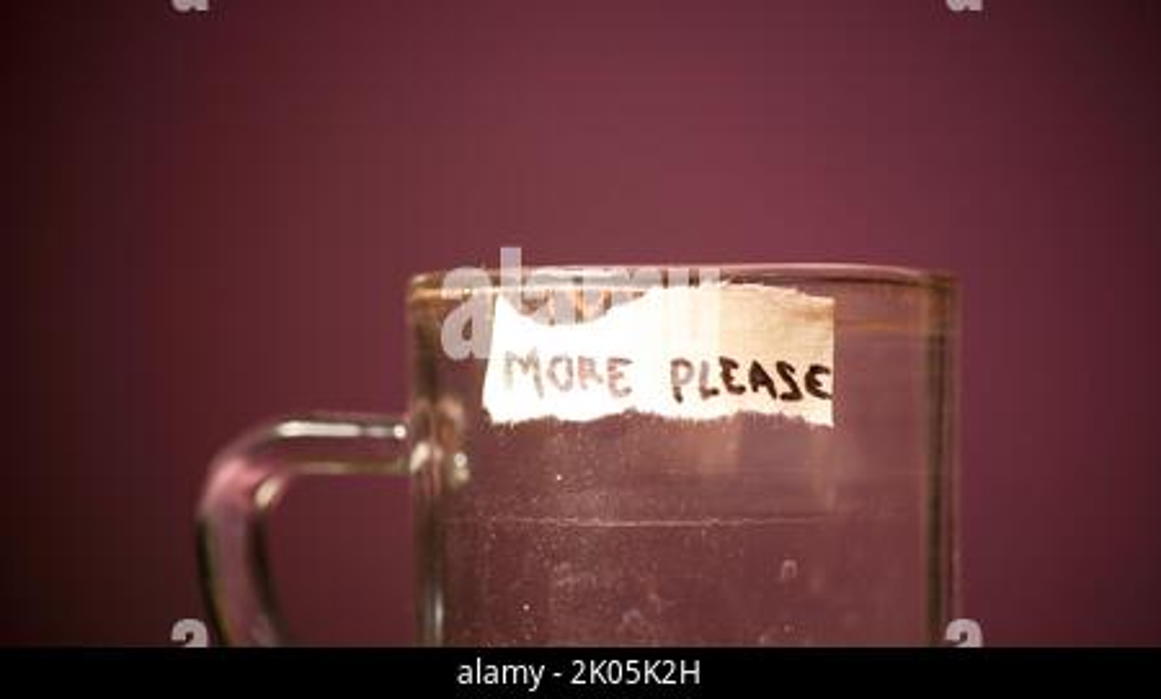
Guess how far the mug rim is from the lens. The camera's distance to the mug rim comes out to 29.2 centimetres.
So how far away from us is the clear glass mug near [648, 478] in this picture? From the lens, the clear glass mug near [648, 478] is about 29.4 centimetres away.
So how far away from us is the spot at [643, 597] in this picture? The distance from the camera to the spot at [643, 597] is 29.4 centimetres.
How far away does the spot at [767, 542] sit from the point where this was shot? The spot at [767, 542] sits 29.5 centimetres from the camera.
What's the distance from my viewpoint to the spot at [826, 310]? From the lens, the spot at [826, 310] is about 29.6 centimetres away.
